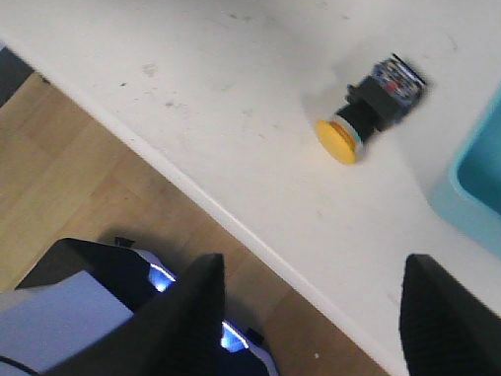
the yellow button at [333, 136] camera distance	31.7 centimeters
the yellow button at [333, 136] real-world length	3.7 centimeters
